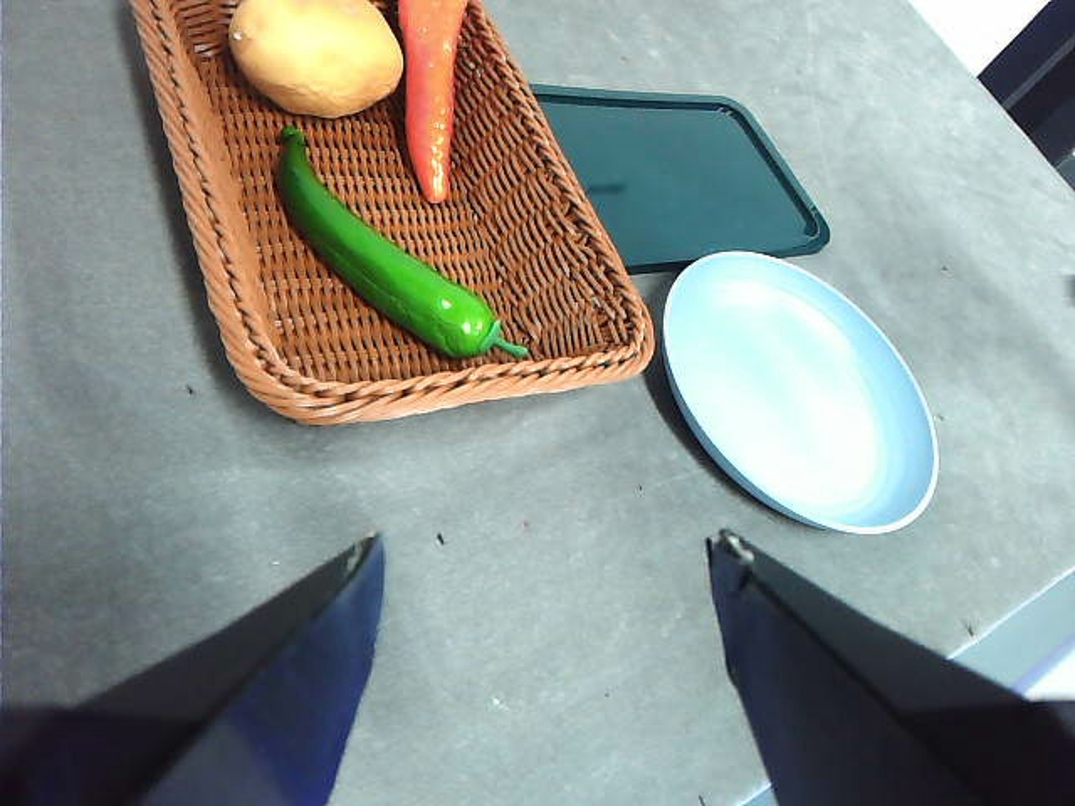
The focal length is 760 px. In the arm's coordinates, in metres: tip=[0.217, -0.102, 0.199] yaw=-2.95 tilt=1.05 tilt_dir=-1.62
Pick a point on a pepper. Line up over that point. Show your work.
Pepper: at (382, 266)
Spot straight below the gripper: (349, 777)
Offset right in the image ~ -0.026 m, ignoring height (the point only appears right of the landing spot because of the viewpoint)
Offset up in the image ~ 0.205 m
Image right, in the arm's axes = (cos(yaw), sin(yaw)) = (cos(-2.95), sin(-2.95)) = (-0.982, -0.190)
Image up, in the arm's axes = (-sin(yaw), cos(yaw)) = (0.190, -0.982)
Move = offset right * image right + offset up * image up = -0.026 * (-0.982, -0.190) + 0.205 * (0.190, -0.982) = (0.064, -0.196) m
New position = tip + move = (0.217, -0.102) + (0.064, -0.196) = (0.281, -0.298) m
Length of the move = sqrt(0.064**2 + (-0.196)**2) = 0.206 m
Lined up before moving (within 0.02 m)? 0.206 >= 0.02, so no
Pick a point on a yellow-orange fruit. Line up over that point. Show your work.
Yellow-orange fruit: at (318, 52)
Spot straight below the gripper: (349, 777)
Offset right in the image ~ -0.076 m
Offset up in the image ~ 0.306 m
Image right, in the arm's axes = (cos(yaw), sin(yaw)) = (cos(-2.95), sin(-2.95)) = (-0.982, -0.190)
Image up, in the arm's axes = (-sin(yaw), cos(yaw)) = (0.190, -0.982)
Move = offset right * image right + offset up * image up = -0.076 * (-0.982, -0.190) + 0.306 * (0.190, -0.982) = (0.133, -0.286) m
New position = tip + move = (0.217, -0.102) + (0.133, -0.286) = (0.350, -0.388) m
Length of the move = sqrt(0.133**2 + (-0.286)**2) = 0.315 m
Lined up before moving (within 0.02 m)? 0.315 >= 0.02, so no
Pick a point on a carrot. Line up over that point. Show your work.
Carrot: at (430, 83)
Spot straight below the gripper: (349, 777)
Offset right in the image ~ -0.019 m, ignoring height (the point only appears right of the landing spot because of the viewpoint)
Offset up in the image ~ 0.331 m
Image right, in the arm's axes = (cos(yaw), sin(yaw)) = (cos(-2.95), sin(-2.95)) = (-0.982, -0.190)
Image up, in the arm's axes = (-sin(yaw), cos(yaw)) = (0.190, -0.982)
Move = offset right * image right + offset up * image up = -0.019 * (-0.982, -0.190) + 0.331 * (0.190, -0.982) = (0.082, -0.321) m
New position = tip + move = (0.217, -0.102) + (0.082, -0.321) = (0.299, -0.423) m
Length of the move = sqrt(0.082**2 + (-0.321)**2) = 0.331 m
Lined up before moving (within 0.02 m)? 0.331 >= 0.02, so no
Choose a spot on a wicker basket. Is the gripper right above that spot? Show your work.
Wicker basket: at (235, 321)
Spot straight below the gripper: (349, 777)
Offset right in the image ~ -0.074 m
Offset up in the image ~ 0.137 m
Image right, in the arm's axes = (cos(yaw), sin(yaw)) = (cos(-2.95), sin(-2.95)) = (-0.982, -0.190)
Image up, in the arm's axes = (-sin(yaw), cos(yaw)) = (0.190, -0.982)
Move = offset right * image right + offset up * image up = -0.074 * (-0.982, -0.190) + 0.137 * (0.190, -0.982) = (0.099, -0.120) m
New position = tip + move = (0.217, -0.102) + (0.099, -0.120) = (0.316, -0.222) m
Length of the move = sqrt(0.099**2 + (-0.120)**2) = 0.156 m
Lined up (within 0.02 m)? 0.156 >= 0.02, so no
